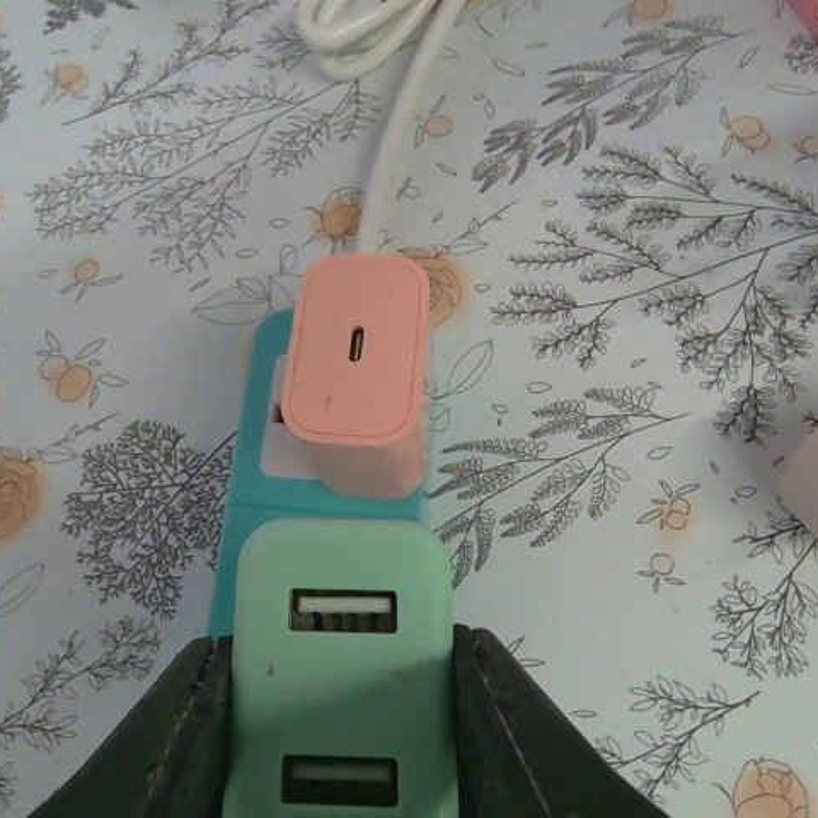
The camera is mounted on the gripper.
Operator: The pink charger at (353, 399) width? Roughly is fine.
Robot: ~27 mm.
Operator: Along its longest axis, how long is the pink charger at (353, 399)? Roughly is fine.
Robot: ~54 mm.
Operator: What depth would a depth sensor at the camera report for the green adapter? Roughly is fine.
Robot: ~81 mm.
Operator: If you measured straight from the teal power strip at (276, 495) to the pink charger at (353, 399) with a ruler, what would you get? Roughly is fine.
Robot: ~48 mm.
